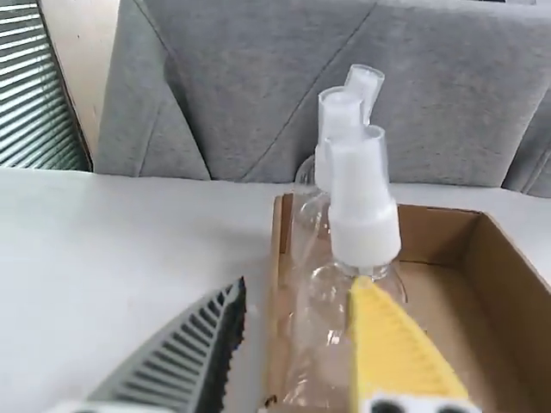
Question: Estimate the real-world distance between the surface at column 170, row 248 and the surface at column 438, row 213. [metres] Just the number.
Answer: 0.201

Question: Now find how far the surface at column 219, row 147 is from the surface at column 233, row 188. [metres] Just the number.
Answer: 0.042

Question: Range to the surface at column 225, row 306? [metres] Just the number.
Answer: 0.104

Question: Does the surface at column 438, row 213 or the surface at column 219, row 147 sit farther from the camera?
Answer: surface at column 219, row 147

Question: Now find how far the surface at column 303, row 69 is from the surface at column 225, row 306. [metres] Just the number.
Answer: 0.277

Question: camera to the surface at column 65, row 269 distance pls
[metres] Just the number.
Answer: 0.270

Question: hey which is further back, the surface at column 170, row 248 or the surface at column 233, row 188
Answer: surface at column 233, row 188

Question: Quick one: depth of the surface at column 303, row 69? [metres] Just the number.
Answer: 0.336

